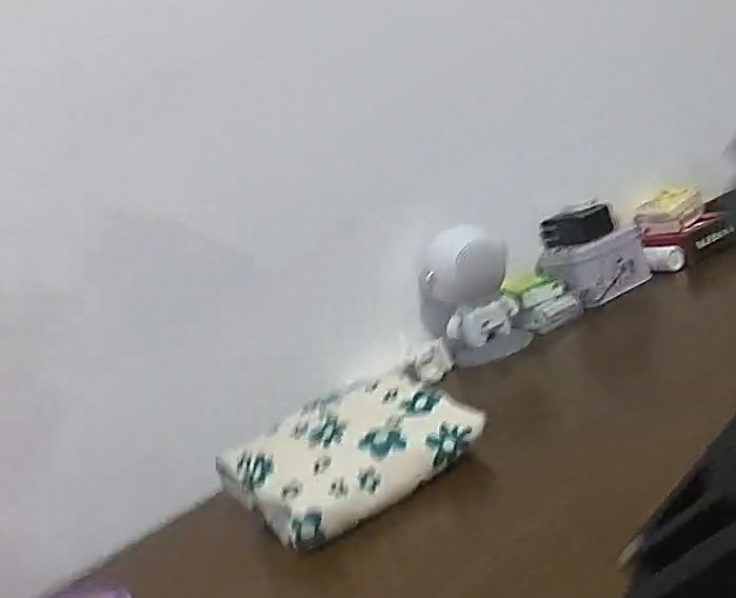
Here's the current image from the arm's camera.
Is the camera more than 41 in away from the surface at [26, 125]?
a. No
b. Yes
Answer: a.
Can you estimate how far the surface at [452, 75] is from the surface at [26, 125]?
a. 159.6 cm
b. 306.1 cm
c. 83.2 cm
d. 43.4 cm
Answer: d.
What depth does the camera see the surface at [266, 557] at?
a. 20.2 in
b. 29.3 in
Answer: a.
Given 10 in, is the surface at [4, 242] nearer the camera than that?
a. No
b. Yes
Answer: a.
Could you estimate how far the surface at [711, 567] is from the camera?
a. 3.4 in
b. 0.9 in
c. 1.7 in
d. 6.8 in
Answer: d.
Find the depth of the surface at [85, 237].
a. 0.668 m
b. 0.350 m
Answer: a.
